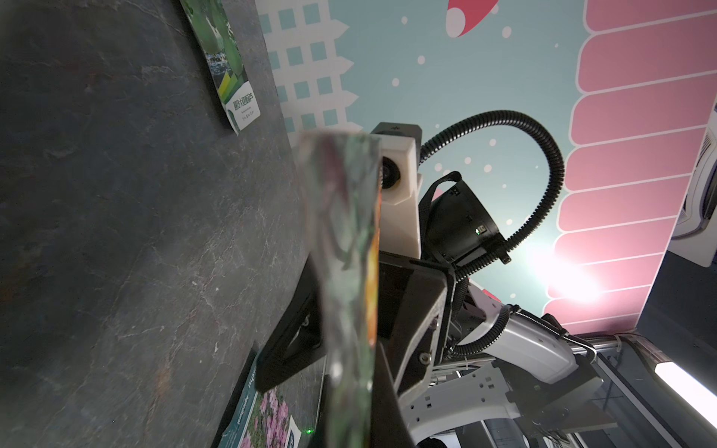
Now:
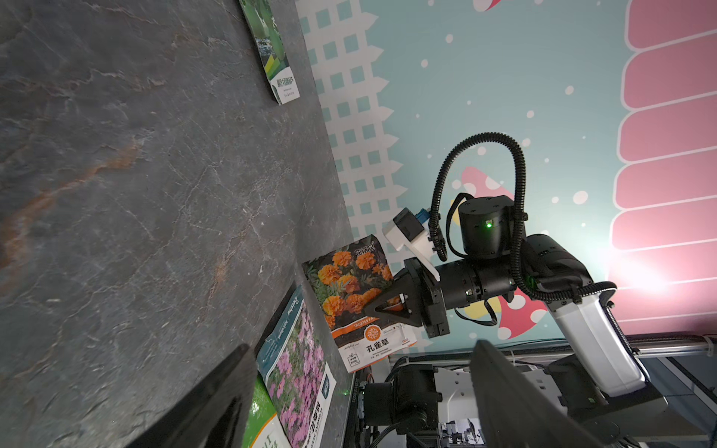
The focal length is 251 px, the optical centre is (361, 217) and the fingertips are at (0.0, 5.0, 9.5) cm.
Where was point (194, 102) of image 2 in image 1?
[122, 164]
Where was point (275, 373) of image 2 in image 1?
out of view
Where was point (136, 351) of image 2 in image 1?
out of view
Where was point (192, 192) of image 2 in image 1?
[121, 291]
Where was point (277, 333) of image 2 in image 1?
[236, 418]
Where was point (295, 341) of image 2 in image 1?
[258, 415]
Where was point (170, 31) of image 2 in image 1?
[82, 71]
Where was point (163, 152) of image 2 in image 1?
[74, 253]
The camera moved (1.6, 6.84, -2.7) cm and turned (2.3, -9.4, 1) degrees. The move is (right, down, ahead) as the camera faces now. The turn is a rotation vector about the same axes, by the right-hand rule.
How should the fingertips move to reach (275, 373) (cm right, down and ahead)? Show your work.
Same point in image 1: out of view, so can't triangulate
Depth by eye ≈ 25.1 cm
Right of the camera ≈ -8.7 cm
Down from the camera ≈ 14.7 cm
Offset = (right, down, depth) - fingertips = (-8.7, 14.7, 25.1) - (0.0, 5.0, 9.5) = (-8.7, 9.7, 15.6) cm
Between the fingers? no
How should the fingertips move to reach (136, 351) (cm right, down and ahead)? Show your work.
Same point in image 1: out of view, so can't triangulate
Depth by eye ≈ 14.3 cm
Right of the camera ≈ -12.9 cm
Down from the camera ≈ 7.2 cm
Offset = (right, down, depth) - fingertips = (-12.9, 7.2, 14.3) - (0.0, 5.0, 9.5) = (-12.9, 2.2, 4.8) cm
Between the fingers? no
